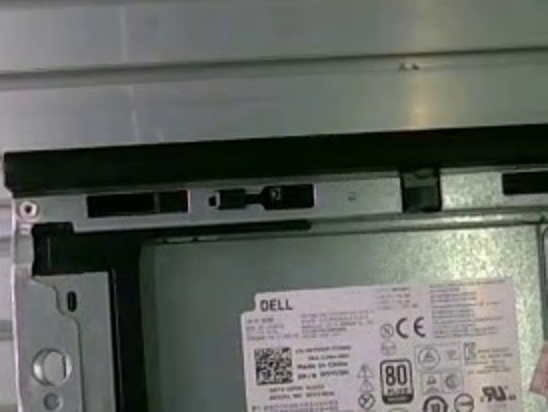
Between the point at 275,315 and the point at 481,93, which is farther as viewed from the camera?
the point at 481,93

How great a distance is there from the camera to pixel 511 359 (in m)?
0.233

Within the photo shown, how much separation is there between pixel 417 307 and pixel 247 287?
0.048 meters

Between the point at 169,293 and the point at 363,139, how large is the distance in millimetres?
66

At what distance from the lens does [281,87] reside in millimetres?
397

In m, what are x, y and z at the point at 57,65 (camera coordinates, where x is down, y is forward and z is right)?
(-0.068, 0.378, -0.105)

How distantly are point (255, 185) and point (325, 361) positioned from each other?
5.3cm

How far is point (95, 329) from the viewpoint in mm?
200

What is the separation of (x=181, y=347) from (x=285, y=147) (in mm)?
61

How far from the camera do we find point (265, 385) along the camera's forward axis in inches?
8.63

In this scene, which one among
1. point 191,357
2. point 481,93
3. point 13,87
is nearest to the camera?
point 191,357

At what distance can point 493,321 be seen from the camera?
0.233m

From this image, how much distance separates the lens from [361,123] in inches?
15.81

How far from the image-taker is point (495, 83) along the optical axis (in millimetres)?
416

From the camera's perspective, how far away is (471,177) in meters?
0.227

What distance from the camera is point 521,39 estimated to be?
0.422 metres

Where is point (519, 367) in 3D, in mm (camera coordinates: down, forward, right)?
(46, 233, 68)

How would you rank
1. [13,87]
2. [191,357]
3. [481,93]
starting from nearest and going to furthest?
1. [191,357]
2. [13,87]
3. [481,93]

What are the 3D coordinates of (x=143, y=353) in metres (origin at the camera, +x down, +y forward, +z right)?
(0.039, 0.205, -0.035)

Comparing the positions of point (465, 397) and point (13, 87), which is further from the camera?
point (13, 87)

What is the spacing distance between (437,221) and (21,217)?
0.114 meters

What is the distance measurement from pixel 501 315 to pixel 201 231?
8.8 cm

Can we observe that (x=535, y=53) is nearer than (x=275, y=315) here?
No
